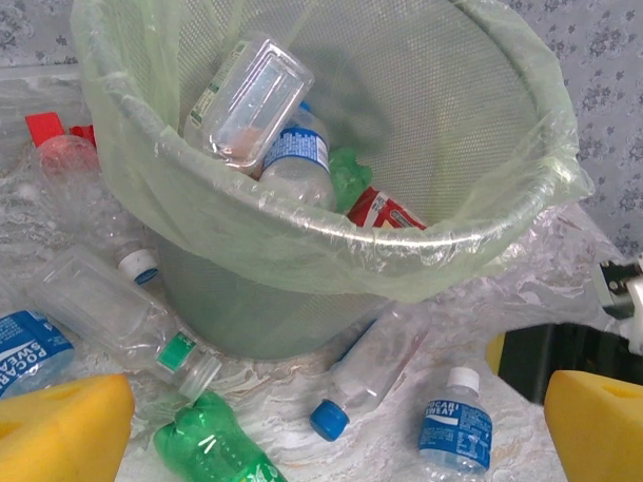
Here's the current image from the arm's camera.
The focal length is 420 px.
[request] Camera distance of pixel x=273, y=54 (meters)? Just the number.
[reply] 0.304
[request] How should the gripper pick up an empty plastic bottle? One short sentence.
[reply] Grip it gently around the middle so it doesn't crush or slip.
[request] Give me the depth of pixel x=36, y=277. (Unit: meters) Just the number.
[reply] 0.333
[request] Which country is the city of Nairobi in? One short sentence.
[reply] Nairobi is in Kenya.
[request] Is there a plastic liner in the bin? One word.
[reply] Yes
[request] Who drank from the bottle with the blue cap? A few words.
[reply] Can't tell from a photo.
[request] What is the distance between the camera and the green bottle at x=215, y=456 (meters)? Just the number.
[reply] 0.310
